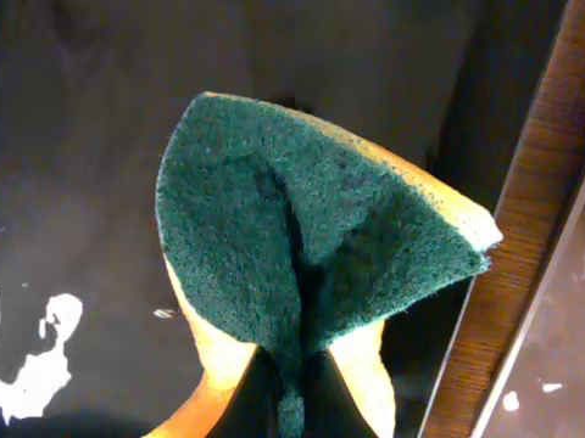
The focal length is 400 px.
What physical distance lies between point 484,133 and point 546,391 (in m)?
0.113

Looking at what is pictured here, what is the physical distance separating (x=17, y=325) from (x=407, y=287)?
150 mm

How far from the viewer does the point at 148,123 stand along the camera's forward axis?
0.451 ft

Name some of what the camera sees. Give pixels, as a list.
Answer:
- green-and-yellow sponge [295, 243]

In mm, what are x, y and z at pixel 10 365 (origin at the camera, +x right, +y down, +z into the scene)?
(-110, 57, 154)

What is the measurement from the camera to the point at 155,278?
0.148 metres

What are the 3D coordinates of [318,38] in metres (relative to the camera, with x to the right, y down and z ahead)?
(0.009, -0.061, 0.133)

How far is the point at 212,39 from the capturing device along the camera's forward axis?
13.3 centimetres

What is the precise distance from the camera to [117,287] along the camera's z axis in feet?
0.488

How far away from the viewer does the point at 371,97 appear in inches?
5.42

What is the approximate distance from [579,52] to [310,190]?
0.119 meters

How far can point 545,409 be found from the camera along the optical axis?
0.544ft

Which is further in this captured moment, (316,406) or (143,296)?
(143,296)

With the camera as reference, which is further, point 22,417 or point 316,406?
point 22,417

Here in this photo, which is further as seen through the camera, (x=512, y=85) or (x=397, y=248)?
(x=512, y=85)

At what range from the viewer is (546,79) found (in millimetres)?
137

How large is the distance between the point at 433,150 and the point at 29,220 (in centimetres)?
14.8

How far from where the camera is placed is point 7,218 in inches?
5.63
